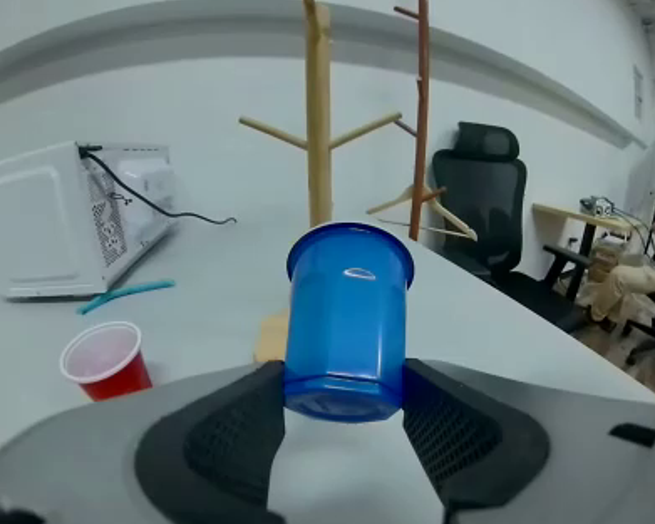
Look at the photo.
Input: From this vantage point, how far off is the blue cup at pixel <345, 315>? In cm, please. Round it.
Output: 10 cm
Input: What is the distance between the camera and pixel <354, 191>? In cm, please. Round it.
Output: 101 cm
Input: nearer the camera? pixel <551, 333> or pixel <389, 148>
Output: Pixel <551, 333>
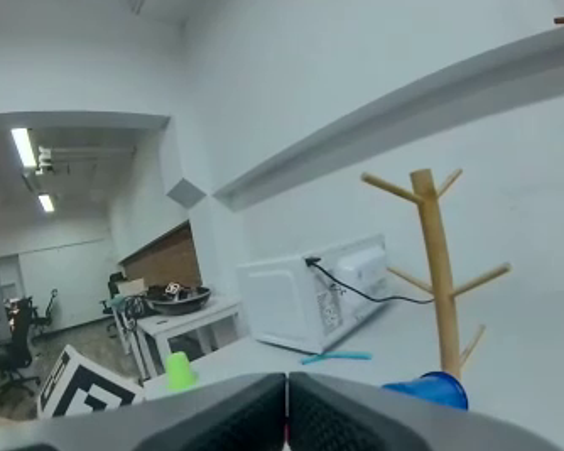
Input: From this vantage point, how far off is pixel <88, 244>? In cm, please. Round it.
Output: 485 cm
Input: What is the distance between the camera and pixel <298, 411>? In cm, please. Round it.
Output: 9 cm
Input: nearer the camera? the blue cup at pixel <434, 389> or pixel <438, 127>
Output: The blue cup at pixel <434, 389>
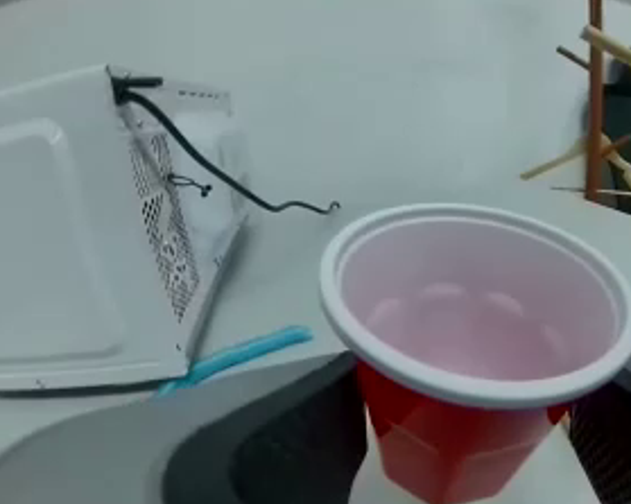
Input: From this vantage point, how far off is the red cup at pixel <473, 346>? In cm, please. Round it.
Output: 10 cm
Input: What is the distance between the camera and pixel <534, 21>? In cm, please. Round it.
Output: 69 cm
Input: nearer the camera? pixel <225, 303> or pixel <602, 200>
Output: Pixel <225, 303>
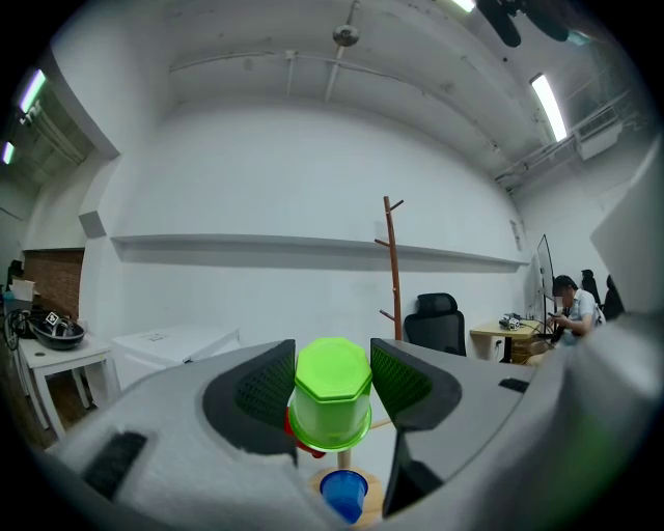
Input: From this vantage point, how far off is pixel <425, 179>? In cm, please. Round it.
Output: 119 cm
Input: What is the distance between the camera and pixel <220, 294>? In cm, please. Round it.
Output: 81 cm
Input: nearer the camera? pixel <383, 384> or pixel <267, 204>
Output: Pixel <383, 384>
